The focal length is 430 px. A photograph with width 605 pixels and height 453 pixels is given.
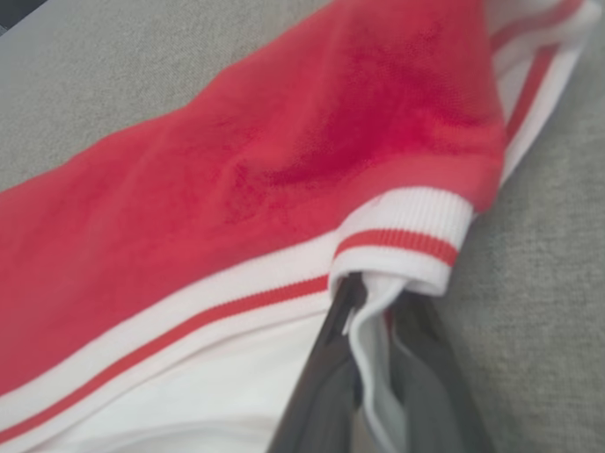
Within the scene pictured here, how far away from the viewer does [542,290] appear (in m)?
0.074

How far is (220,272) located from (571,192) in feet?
0.272

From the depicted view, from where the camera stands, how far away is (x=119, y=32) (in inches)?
9.56

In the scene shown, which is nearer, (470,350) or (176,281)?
(470,350)

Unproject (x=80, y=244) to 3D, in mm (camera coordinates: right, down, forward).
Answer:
(-72, 6, 157)

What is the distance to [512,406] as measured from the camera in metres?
0.071

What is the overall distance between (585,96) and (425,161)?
0.037 metres

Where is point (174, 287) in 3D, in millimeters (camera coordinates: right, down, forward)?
(-33, 16, 121)

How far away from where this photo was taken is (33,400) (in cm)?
13.6

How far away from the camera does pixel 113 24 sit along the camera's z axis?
25.3 centimetres

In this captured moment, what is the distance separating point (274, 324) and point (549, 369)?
57 millimetres

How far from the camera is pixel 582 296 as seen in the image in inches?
2.76

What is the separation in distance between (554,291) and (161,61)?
0.185 metres

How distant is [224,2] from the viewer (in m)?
0.189

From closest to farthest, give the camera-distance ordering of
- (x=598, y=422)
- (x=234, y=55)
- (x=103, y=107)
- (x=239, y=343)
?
(x=598, y=422) < (x=239, y=343) < (x=234, y=55) < (x=103, y=107)

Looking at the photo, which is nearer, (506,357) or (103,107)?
(506,357)

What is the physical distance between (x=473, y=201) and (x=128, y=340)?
9.6cm

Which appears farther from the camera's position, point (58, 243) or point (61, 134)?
point (61, 134)

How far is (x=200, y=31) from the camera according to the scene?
0.625 ft

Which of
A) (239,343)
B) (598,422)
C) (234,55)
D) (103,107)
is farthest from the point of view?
(103,107)

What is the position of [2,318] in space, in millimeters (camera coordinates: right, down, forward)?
(-103, 32, 169)

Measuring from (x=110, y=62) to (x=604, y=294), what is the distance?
23.9 centimetres

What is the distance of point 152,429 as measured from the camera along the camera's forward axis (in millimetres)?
108
